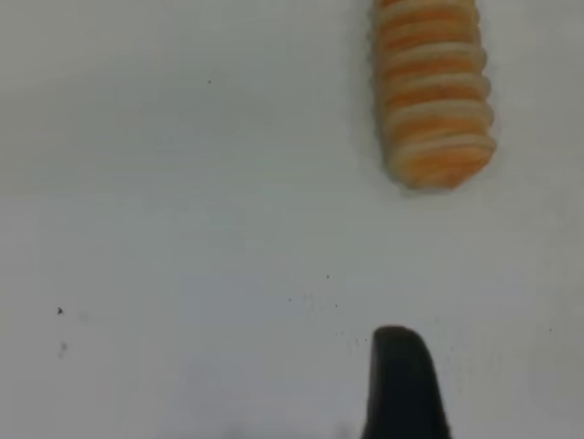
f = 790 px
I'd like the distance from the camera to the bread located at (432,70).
The depth is 0.453 m.
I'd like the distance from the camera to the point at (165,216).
The depth is 0.467 m.
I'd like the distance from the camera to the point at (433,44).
The depth is 0.457 m.
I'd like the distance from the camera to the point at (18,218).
The depth is 0.465 m.
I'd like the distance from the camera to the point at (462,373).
The depth is 0.443 m.
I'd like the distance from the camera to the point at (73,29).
The depth is 0.501 m.
